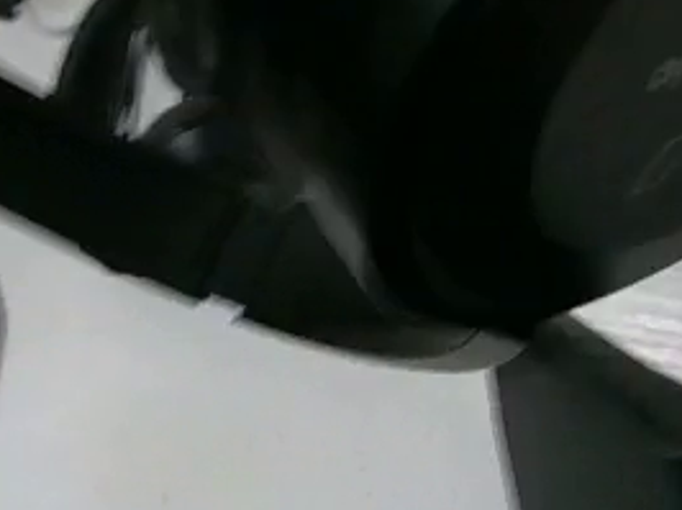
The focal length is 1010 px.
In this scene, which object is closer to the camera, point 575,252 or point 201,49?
point 575,252

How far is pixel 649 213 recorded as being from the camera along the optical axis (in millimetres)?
116

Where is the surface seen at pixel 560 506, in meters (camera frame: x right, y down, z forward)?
(0.024, 0.027, 0.115)

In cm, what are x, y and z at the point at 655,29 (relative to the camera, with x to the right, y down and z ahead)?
(2.7, -2.0, 8.9)

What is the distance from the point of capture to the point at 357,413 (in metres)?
0.425

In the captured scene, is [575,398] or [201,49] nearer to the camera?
[575,398]

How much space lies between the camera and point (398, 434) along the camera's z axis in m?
0.409

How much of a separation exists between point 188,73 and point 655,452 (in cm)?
36.3

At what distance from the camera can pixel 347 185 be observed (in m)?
0.092

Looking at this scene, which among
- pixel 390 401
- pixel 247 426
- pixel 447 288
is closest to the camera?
pixel 447 288

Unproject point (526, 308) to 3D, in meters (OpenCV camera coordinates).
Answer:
(0.022, 0.006, 0.120)

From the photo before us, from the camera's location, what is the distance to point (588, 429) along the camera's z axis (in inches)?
4.11

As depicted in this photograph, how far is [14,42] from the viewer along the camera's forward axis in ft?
2.173

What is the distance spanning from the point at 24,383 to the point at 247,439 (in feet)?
0.607

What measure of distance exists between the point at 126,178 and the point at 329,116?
9.6cm

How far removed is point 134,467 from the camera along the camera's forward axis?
0.507 m

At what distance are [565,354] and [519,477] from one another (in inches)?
1.06

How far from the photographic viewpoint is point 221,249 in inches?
6.84

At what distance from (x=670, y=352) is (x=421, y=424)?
0.338 ft

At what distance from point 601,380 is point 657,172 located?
0.076 feet

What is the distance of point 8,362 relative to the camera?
59.4 centimetres

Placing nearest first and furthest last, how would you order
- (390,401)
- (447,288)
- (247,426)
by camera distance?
(447,288), (390,401), (247,426)

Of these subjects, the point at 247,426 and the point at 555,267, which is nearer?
the point at 555,267
